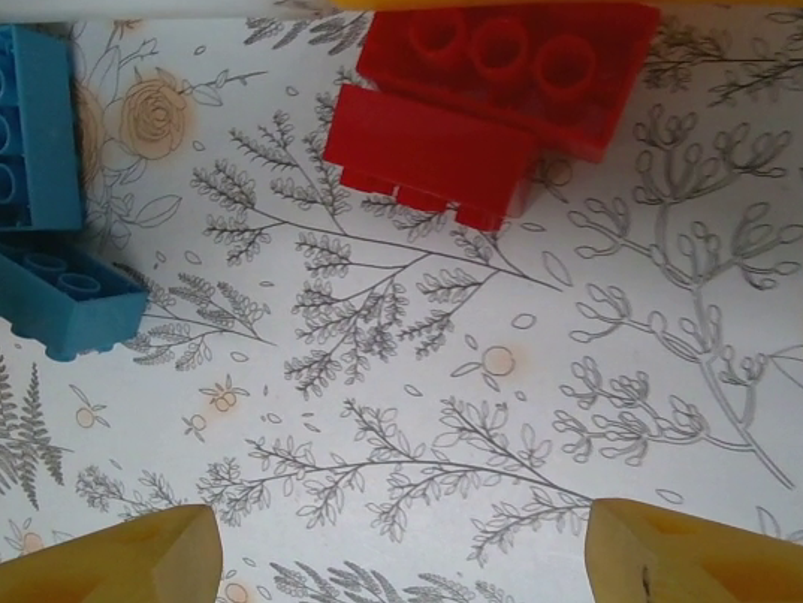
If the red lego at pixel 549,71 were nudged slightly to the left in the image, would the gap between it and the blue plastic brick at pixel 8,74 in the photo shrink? yes
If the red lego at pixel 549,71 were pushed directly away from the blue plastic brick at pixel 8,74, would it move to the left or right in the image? right
